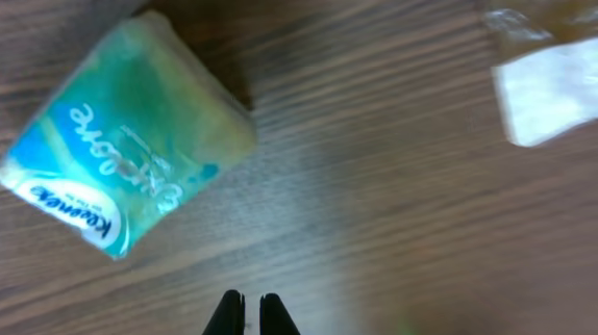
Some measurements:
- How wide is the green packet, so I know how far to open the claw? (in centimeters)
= 6.4
